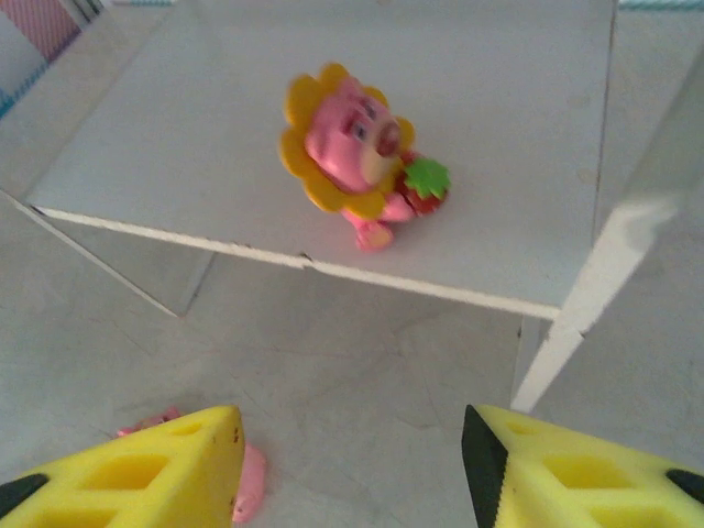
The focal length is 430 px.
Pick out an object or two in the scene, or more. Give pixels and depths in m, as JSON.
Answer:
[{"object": "pink toy", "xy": [251, 484], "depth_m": 0.279}]

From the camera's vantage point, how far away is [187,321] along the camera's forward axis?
375 millimetres

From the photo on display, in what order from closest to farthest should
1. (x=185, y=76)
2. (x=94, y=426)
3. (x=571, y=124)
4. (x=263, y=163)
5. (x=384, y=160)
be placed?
(x=384, y=160) < (x=571, y=124) < (x=263, y=163) < (x=185, y=76) < (x=94, y=426)

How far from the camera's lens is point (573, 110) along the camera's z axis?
0.193 meters

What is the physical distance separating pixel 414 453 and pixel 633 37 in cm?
45.1

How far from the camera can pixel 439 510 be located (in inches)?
10.59

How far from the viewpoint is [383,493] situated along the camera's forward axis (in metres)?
0.280

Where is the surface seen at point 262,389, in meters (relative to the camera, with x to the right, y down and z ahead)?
(-0.065, 0.095, 0.331)

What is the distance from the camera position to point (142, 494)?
0.192 feet

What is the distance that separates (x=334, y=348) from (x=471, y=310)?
0.108 m

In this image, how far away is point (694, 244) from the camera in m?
0.317

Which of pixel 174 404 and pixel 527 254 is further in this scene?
pixel 174 404

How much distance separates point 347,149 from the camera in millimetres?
143

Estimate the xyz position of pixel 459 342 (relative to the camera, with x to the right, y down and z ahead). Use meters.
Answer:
(0.083, 0.057, 0.318)

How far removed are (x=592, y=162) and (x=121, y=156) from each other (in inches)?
9.46

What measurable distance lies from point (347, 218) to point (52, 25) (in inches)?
30.61

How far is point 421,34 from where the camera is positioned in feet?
0.790

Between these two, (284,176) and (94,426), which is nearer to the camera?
(284,176)
